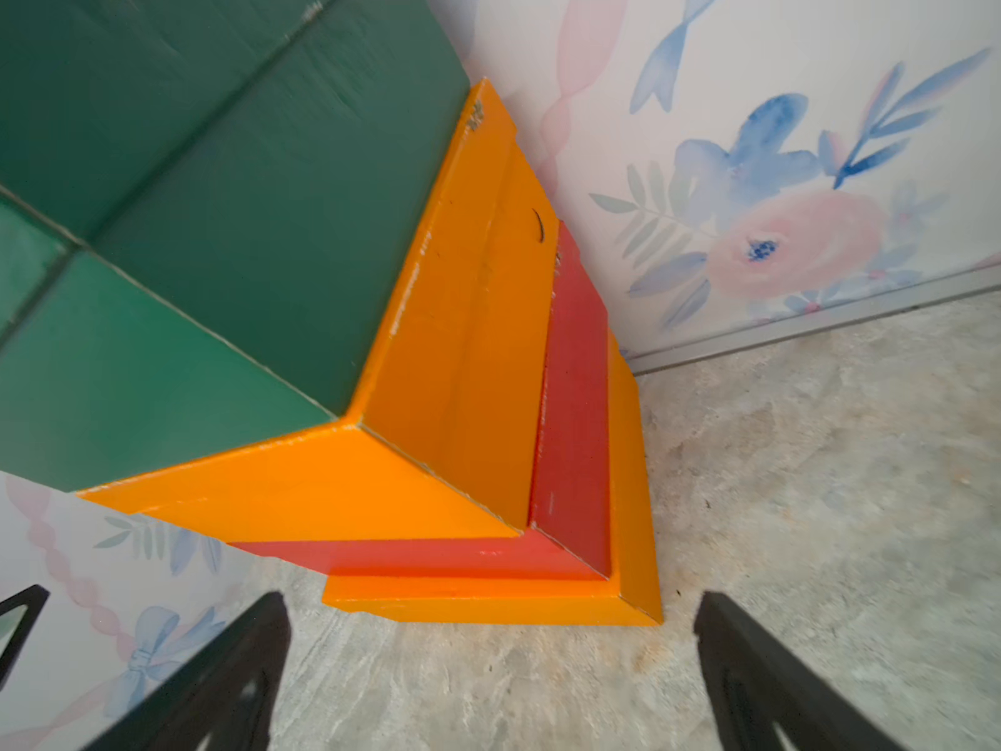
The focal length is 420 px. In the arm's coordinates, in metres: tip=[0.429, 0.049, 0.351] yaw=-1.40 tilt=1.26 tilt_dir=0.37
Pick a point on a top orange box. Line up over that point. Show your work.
Top orange box: pixel (419, 467)
Spot straight below the gripper: (748, 739)
Gap right in the picture ≈ -0.051 m
Gap up in the picture ≈ 0.062 m
Picture right, in the arm's axes = (cos(yaw), sin(yaw)) = (cos(-1.40), sin(-1.40)) = (0.170, -0.985)
Picture up, in the arm's axes = (-sin(yaw), cos(yaw)) = (0.985, 0.170)
Move = gap right × picture right + gap up × picture up = -0.051 × (0.170, -0.985) + 0.062 × (0.985, 0.170) = (0.052, 0.061) m
Goal = tip + move = (0.429, 0.049) + (0.052, 0.061) = (0.481, 0.110) m
Length of the move = √(0.052² + 0.061²) = 0.080 m
Lined up before the move (within 0.02 m)? 0.080 ≥ 0.02, so no
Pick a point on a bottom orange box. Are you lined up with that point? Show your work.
Bottom orange box: pixel (619, 601)
Spot straight below the gripper: (748, 739)
Gap right in the picture ≈ -0.047 m
Gap up in the picture ≈ 0.069 m
Picture right, in the arm's axes = (cos(yaw), sin(yaw)) = (cos(-1.40), sin(-1.40)) = (0.170, -0.985)
Picture up, in the arm's axes = (-sin(yaw), cos(yaw)) = (0.985, 0.170)
Move = gap right × picture right + gap up × picture up = -0.047 × (0.170, -0.985) + 0.069 × (0.985, 0.170) = (0.060, 0.058) m
Goal = tip + move = (0.429, 0.049) + (0.060, 0.058) = (0.489, 0.107) m
Length of the move = √(0.060² + 0.058²) = 0.083 m
Lined up (within 0.02 m)? 0.083 ≥ 0.02, so no
